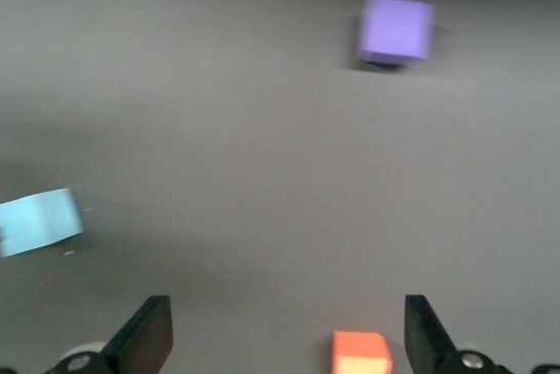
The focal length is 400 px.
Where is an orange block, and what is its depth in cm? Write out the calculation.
Position in the image: (362, 369)
Opposite edges: (331, 369), (391, 372)
Size in pixels = sqrt((391 - 331)^2 + (372 - 369)^2) = 60 px
True size: about 7.2 cm
Depth = focal length * true size / size in pixels = 400 * 7.2 / 60 = 48.0 cm
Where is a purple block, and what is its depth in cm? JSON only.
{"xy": [395, 30], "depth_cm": 43.3}
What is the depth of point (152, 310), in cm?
13.8
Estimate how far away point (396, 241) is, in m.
0.519
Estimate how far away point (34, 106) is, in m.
0.512
